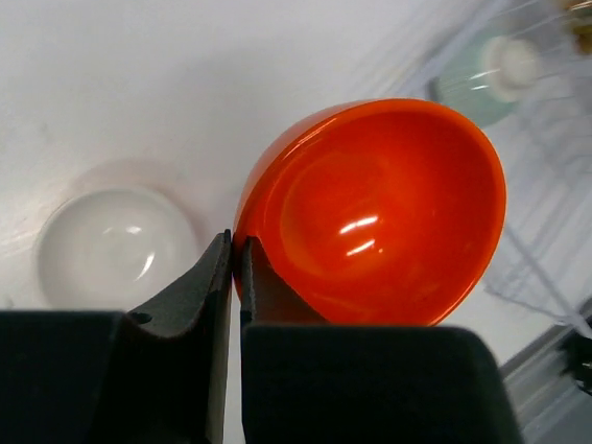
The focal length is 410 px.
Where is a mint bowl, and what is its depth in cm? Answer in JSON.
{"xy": [477, 78], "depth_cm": 41.4}
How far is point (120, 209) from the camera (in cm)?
32.2
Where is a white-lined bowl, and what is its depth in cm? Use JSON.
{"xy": [117, 248], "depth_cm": 33.3}
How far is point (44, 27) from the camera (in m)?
0.343
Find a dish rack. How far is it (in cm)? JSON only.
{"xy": [550, 214], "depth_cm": 52.8}
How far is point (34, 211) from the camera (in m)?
0.332
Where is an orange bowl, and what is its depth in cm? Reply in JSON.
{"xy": [383, 214], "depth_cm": 19.7}
